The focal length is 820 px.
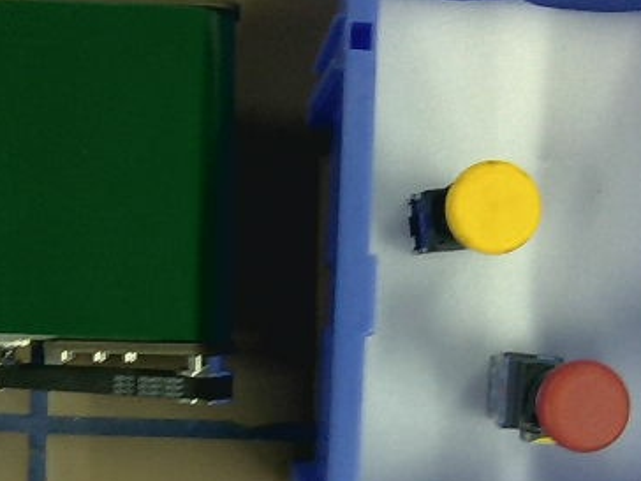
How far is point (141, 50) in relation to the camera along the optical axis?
0.36 metres

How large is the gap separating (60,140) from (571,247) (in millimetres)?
254

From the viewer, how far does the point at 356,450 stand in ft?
0.97

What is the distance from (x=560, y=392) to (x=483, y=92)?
0.526 feet

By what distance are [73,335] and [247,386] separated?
0.11m

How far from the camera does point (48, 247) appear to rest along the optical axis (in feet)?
1.15

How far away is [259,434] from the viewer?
1.416 ft

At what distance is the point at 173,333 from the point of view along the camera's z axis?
35.5 cm

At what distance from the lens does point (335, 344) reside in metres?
0.30

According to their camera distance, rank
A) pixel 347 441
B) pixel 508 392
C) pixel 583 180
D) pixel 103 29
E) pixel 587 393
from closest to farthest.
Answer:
pixel 347 441, pixel 587 393, pixel 103 29, pixel 508 392, pixel 583 180

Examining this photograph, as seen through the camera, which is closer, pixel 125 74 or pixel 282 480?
pixel 125 74

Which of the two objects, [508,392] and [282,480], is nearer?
[508,392]

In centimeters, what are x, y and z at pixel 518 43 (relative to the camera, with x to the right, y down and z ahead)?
(9.8, -9.8, 42.8)

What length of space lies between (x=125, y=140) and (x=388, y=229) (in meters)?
0.14

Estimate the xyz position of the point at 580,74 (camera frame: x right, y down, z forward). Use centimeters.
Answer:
(12.9, -8.2, 43.2)

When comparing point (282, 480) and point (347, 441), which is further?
point (282, 480)

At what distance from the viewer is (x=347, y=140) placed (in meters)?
0.30

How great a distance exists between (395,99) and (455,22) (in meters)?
0.05

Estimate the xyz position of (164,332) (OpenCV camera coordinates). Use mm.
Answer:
(-69, 40, 355)

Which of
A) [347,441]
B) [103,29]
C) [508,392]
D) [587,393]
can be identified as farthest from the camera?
[508,392]

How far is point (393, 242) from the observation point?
414 mm

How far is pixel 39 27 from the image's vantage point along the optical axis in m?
0.36

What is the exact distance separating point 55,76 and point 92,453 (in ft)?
0.64
